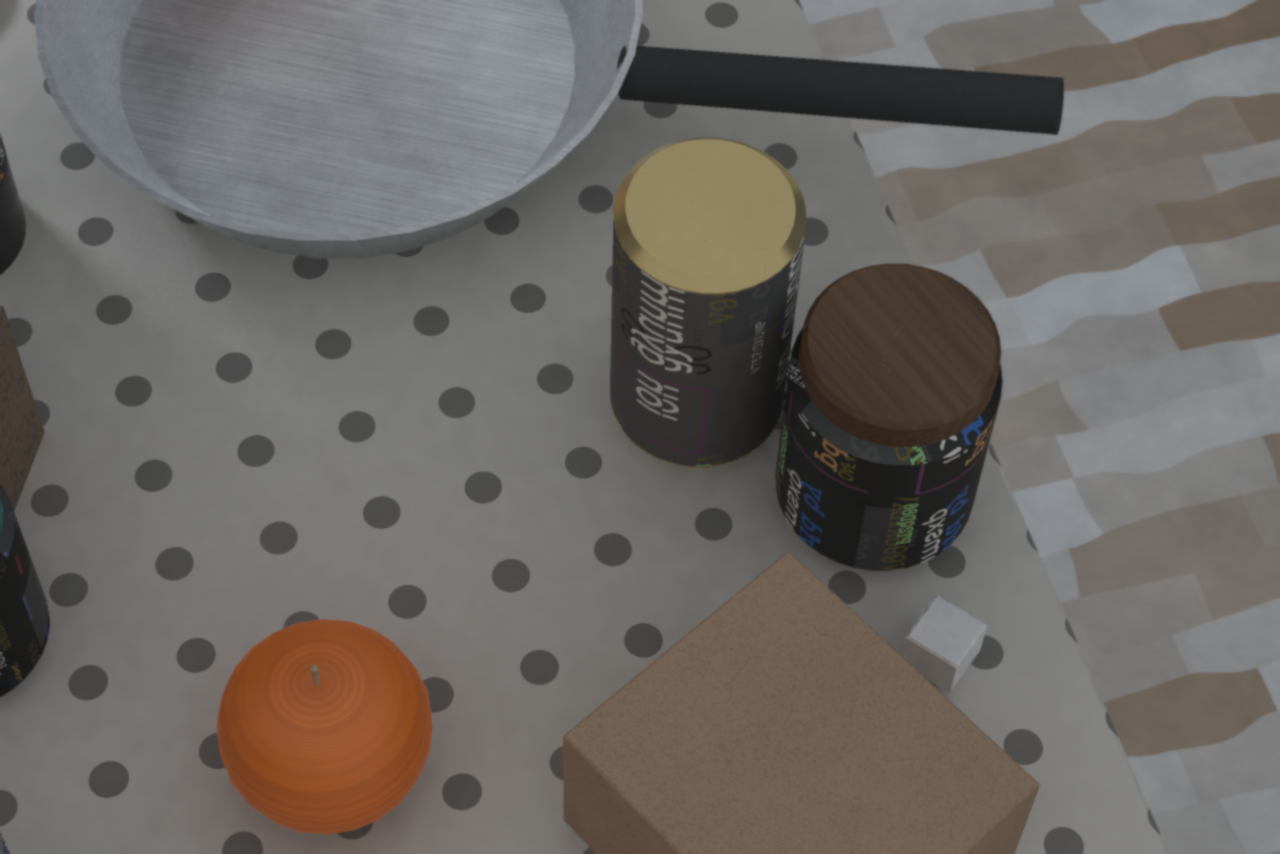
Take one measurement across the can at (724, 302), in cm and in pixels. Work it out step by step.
Physical size ≈ 6.4 cm
Endpoints: (612, 300), (795, 304)
Size in the image = √((795 - 612)² + (304 - 300)²) = 183 px
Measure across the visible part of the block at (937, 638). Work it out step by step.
Physical size ≈ 2.3 cm
Endpoints: (916, 623), (970, 661)
Size in the image = √((970 - 916)² + (661 - 623)²) = 66 px
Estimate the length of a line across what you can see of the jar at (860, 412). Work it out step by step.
Physical size ≈ 7.2 cm
Endpoints: (784, 402), (991, 431)
Size in the image = √((991 - 784)² + (431 - 402)²) = 209 px
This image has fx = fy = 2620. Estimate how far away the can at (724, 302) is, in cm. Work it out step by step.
Distance = focal length × physical size / size in the image = 2620 × 6.4 / 183 = 91.6 cm
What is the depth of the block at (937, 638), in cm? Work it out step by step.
Distance = focal length × physical size / size in the image = 2620 × 2.3 / 66 = 91.3 cm
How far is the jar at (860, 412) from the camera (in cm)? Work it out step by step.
Distance = focal length × physical size / size in the image = 2620 × 7.2 / 209 = 90.3 cm
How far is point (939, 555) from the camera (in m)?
0.961
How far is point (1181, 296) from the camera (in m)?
1.967
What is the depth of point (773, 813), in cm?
83.0
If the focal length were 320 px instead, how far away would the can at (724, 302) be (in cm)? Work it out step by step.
Distance = focal length × physical size / size in the image = 320 × 6.4 / 183 = 11.2 cm
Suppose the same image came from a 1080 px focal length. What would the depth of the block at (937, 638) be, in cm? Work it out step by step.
Distance = focal length × physical size / size in the image = 1080 × 2.3 / 66 = 37.6 cm
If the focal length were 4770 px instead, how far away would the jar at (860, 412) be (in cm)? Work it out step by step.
Distance = focal length × physical size / size in the image = 4770 × 7.2 / 209 = 164.3 cm
